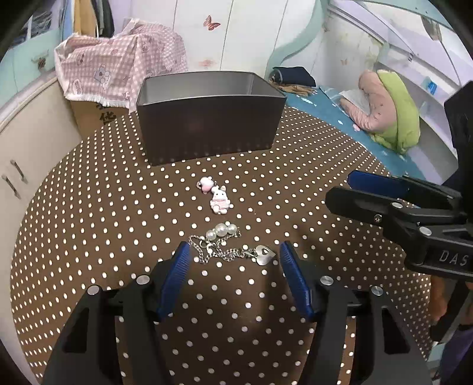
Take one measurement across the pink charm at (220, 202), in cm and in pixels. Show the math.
True size ≈ 2.3 cm
Opposite edges: (220, 187), (220, 214)
Apparent size = 214 - 187 = 27 px
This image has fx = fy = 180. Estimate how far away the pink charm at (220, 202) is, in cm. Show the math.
Depth = focal length · true size / apparent size = 180 · 2.3 / 27 = 15.3 cm
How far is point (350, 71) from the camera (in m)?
1.215
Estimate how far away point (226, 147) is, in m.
0.187
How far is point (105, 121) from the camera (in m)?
0.681
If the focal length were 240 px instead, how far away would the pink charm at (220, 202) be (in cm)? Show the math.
Depth = focal length · true size / apparent size = 240 · 2.3 / 27 = 20.4 cm
